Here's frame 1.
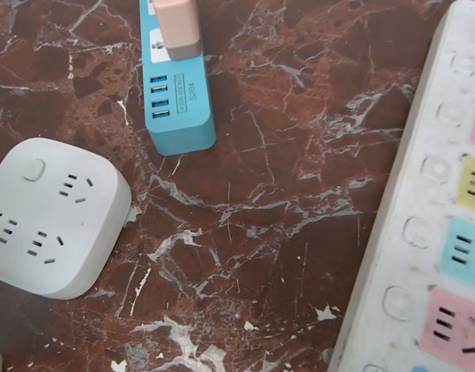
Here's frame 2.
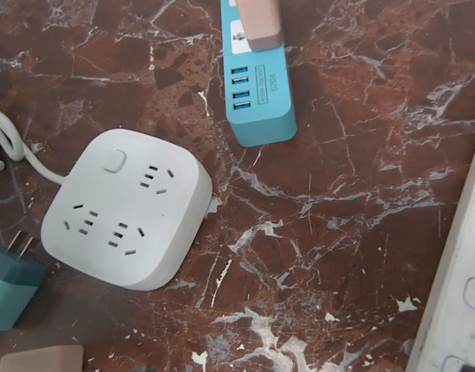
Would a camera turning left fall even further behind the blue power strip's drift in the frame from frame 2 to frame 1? No.
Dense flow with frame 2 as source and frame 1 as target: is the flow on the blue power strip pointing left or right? Left.
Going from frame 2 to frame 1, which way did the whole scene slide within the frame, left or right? Left.
